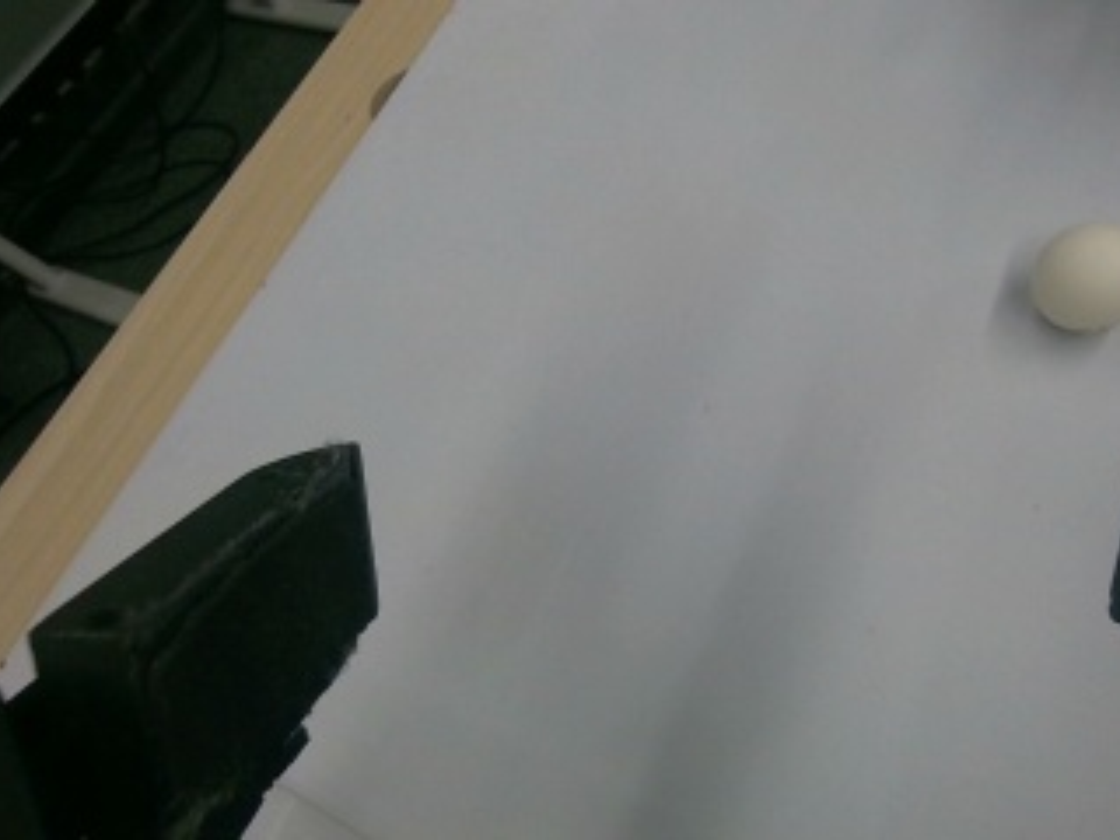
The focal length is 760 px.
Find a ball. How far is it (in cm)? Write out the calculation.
Location: (1090, 274)
Edge pixels: (1092, 225), (1092, 330)
Size in the image = 330 - 225 = 105 px
Actual size ≈ 3.6 cm
Distance from the camera = focal length × actual size / size in the image = 760 × 3.6 / 105 = 26.1 cm
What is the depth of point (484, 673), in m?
0.278
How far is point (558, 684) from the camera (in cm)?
27.1
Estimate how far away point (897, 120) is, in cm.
34.7
